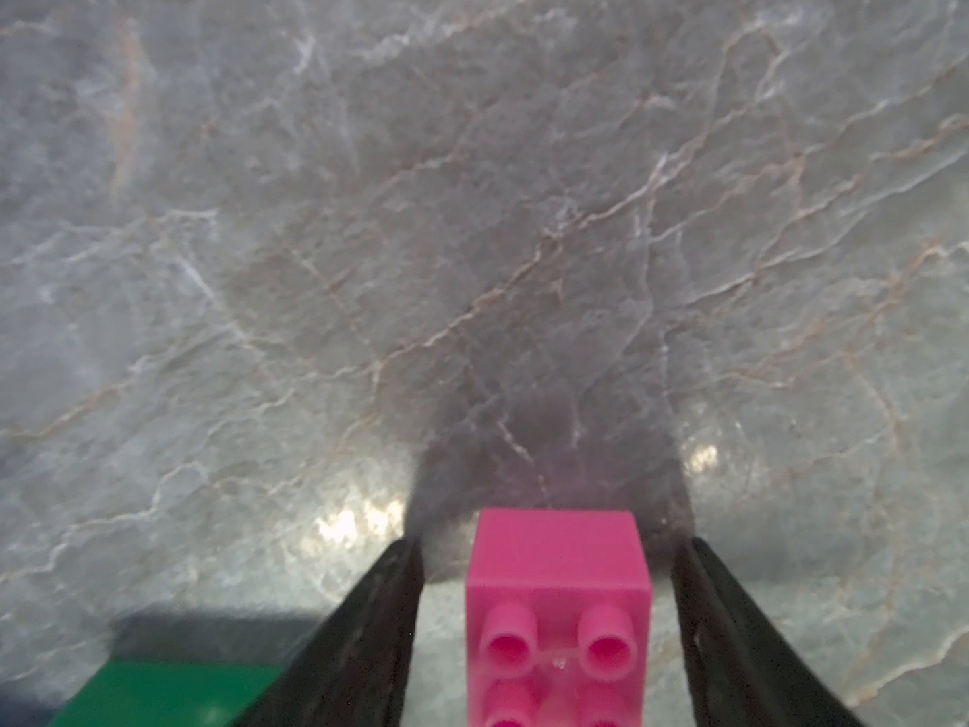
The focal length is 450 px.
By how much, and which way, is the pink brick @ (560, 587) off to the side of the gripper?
2 mm to the right.
